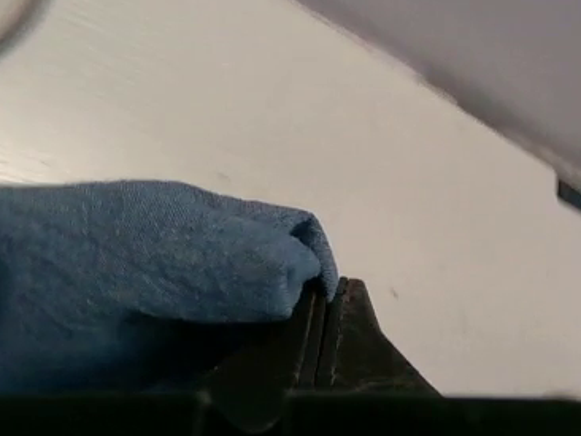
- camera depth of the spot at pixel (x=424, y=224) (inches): 24.4
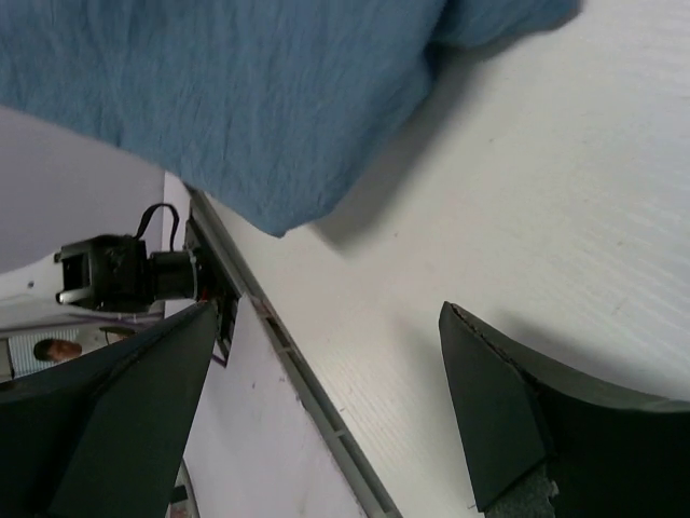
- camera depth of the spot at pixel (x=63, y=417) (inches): 2.7
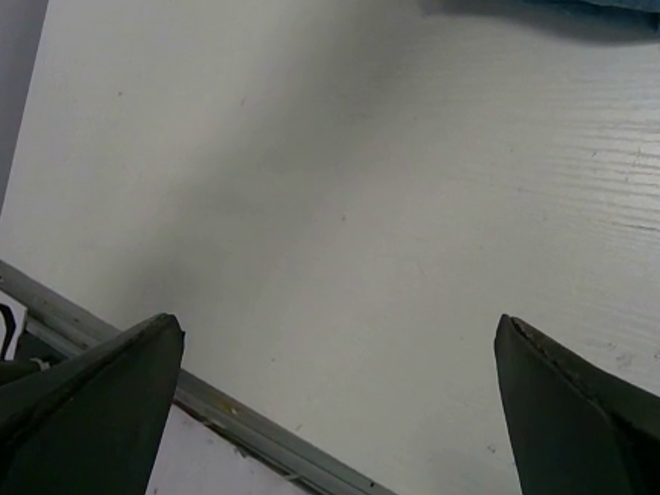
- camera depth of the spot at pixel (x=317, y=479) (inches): 13.2
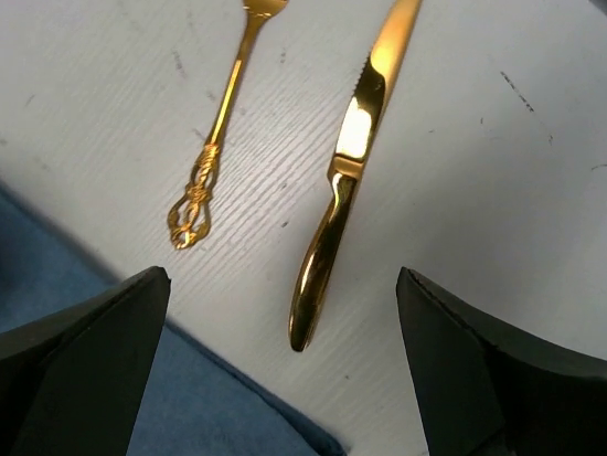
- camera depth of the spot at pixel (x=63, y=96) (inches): 10.0
